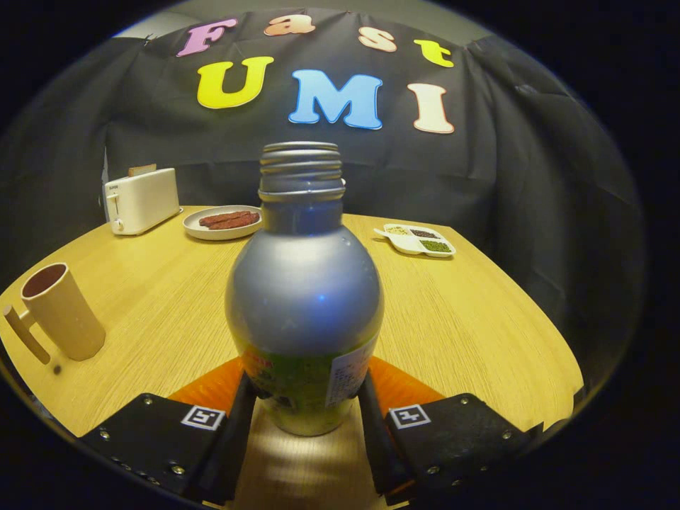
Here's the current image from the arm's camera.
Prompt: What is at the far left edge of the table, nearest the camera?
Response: A beige mug

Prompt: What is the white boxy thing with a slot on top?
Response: It's a toaster with a slice of bread sticking out.

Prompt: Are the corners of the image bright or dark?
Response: Dark

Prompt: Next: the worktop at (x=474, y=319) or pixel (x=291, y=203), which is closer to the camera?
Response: pixel (x=291, y=203)

